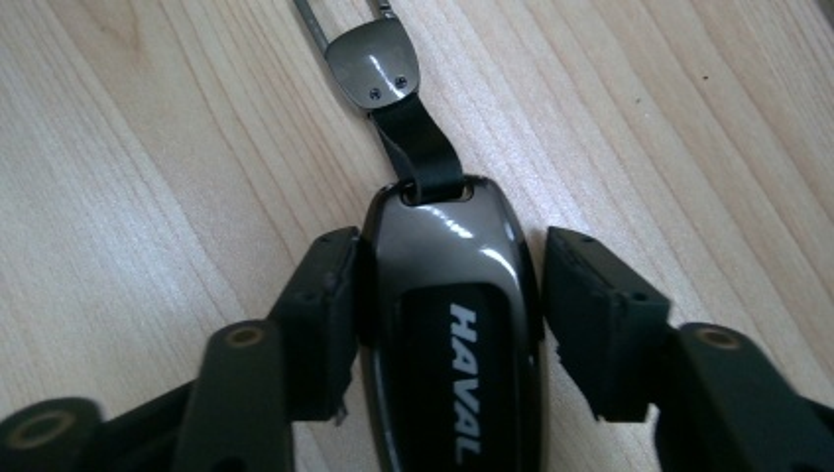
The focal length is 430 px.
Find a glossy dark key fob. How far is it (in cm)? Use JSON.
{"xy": [453, 321], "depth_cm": 8.1}
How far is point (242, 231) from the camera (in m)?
0.111
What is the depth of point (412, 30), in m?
0.111
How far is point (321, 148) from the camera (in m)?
0.111
